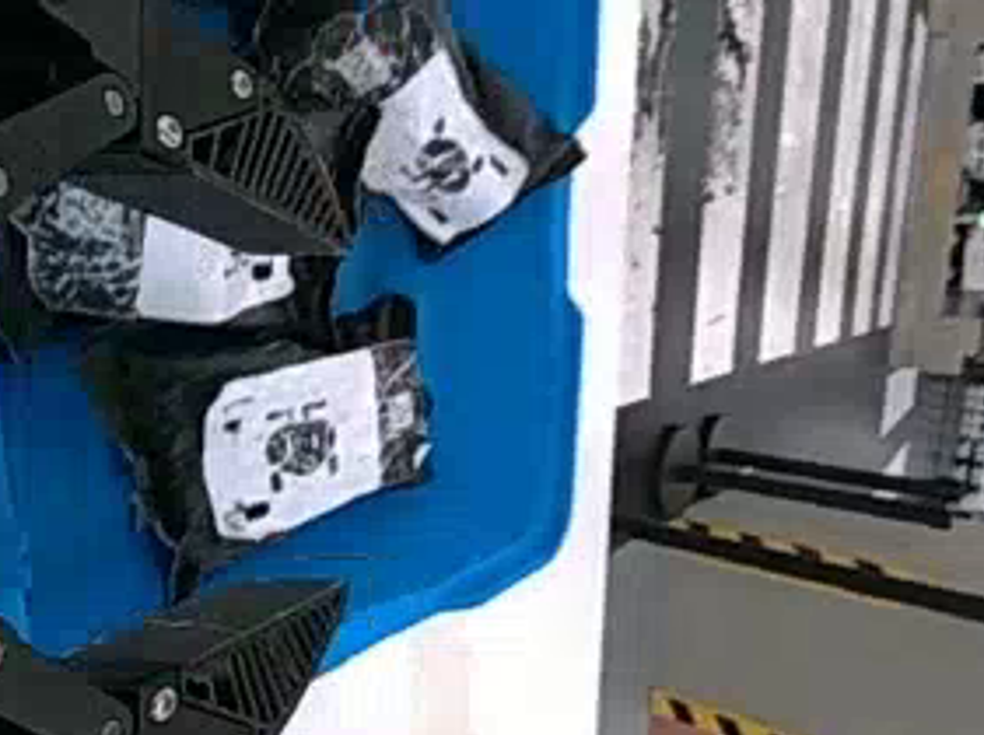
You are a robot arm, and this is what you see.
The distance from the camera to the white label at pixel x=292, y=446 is 25.5 cm.
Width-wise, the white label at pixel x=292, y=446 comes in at 6.4 cm.
